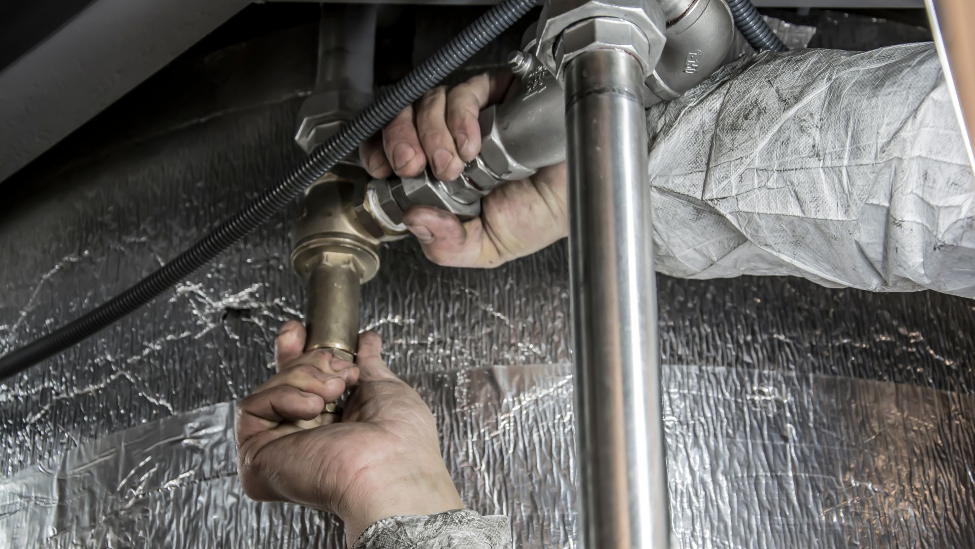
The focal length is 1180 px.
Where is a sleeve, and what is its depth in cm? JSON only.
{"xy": [438, 532], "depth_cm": 67.9}
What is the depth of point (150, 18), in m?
0.79
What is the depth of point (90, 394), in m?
0.86
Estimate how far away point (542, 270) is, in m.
0.86
